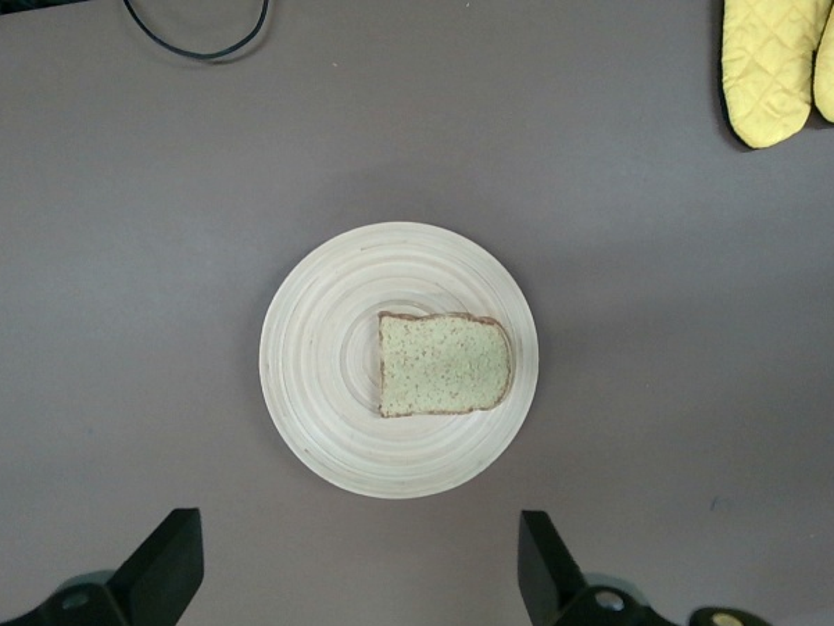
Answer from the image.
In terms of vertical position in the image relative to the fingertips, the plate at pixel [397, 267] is further up.
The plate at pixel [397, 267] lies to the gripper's right.
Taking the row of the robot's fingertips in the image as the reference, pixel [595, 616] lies below it.
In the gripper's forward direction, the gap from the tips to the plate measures 42.3 cm.
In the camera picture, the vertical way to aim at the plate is up.
